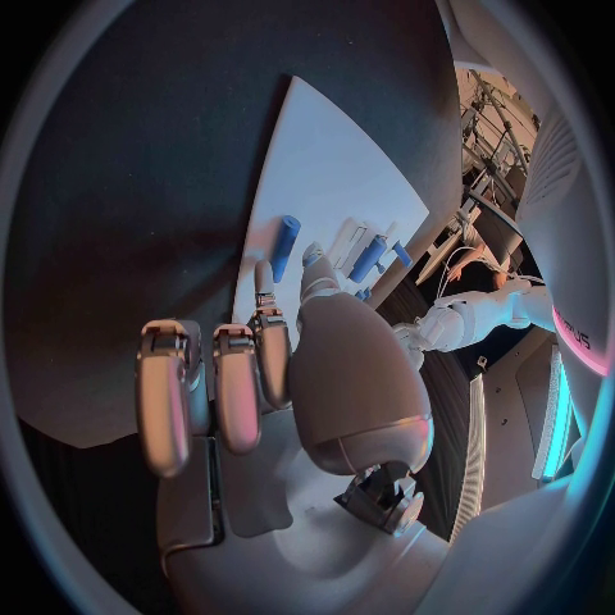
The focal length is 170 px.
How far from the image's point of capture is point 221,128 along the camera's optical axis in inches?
2.46

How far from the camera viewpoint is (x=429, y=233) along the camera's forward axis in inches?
17.29

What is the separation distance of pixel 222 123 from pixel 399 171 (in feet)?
0.59

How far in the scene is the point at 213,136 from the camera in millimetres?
63

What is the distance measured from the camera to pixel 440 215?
1.231 ft

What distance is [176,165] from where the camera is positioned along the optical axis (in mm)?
62

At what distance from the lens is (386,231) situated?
0.773 ft

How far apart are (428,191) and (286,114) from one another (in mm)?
292

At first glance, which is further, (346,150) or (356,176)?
(356,176)

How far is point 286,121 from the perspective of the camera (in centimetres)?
7.3

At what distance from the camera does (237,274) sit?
141 millimetres

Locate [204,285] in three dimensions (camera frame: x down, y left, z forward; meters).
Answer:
(-0.014, 0.080, 0.127)

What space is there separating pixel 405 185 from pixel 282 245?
0.18m

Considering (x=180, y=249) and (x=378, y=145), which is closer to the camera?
(x=180, y=249)

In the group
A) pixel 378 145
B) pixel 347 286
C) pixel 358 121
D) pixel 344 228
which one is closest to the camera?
pixel 358 121

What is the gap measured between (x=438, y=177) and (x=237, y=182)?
0.33 m

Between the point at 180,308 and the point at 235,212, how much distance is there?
0.269 feet

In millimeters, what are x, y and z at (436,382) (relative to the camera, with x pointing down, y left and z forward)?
(654, -1436, 1455)

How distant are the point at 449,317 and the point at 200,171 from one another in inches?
18.53

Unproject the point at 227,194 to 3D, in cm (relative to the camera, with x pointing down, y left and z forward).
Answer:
(-5.4, 4.5, 9.0)

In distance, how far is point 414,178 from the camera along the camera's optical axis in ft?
0.59

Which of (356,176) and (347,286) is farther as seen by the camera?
(347,286)

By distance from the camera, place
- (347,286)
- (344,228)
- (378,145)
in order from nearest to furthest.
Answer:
(378,145)
(344,228)
(347,286)
